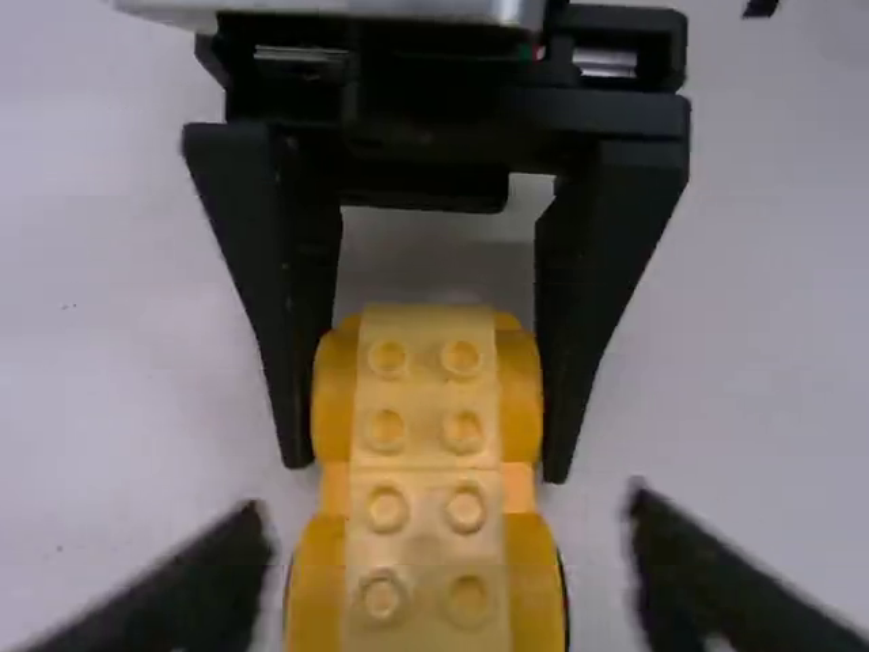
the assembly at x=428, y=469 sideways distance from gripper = Left: 0.4 cm.
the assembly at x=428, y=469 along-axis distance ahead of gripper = 1.3 cm.
